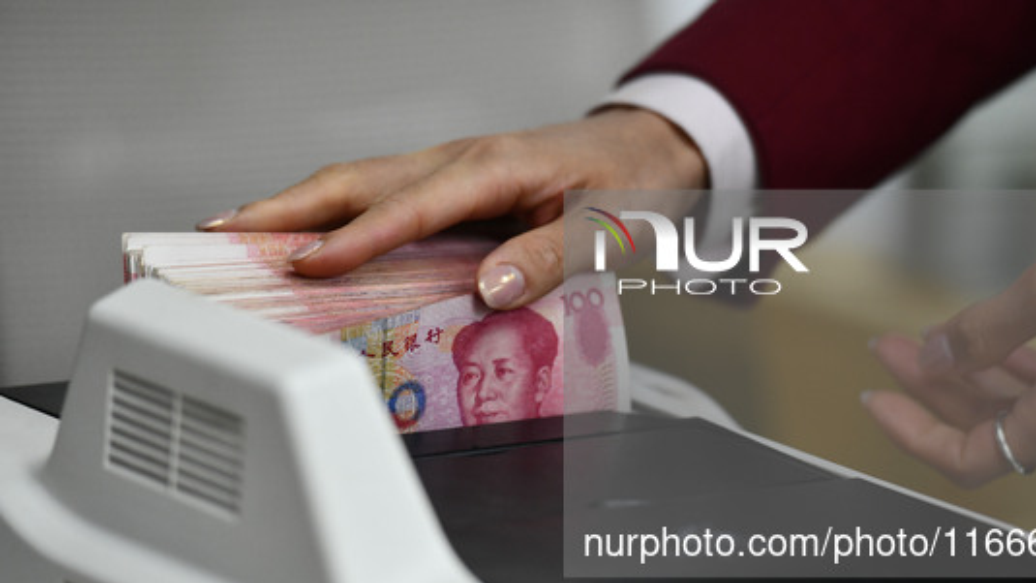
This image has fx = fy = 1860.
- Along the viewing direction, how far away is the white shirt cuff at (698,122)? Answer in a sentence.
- In this image, the depth of the white shirt cuff at (698,122) is roughly 26.4 inches.
